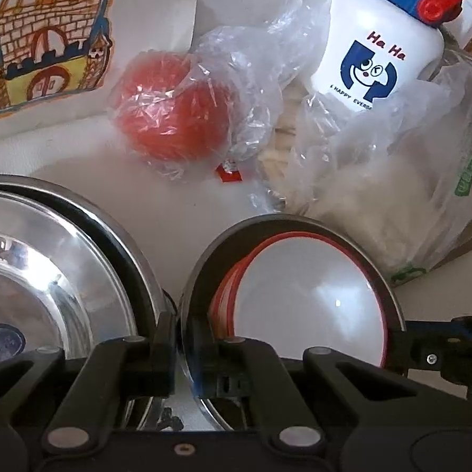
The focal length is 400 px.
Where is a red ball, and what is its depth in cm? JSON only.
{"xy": [173, 118], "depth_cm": 21.1}
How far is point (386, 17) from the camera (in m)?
0.211
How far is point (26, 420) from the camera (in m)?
0.068
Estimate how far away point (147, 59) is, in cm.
21.4
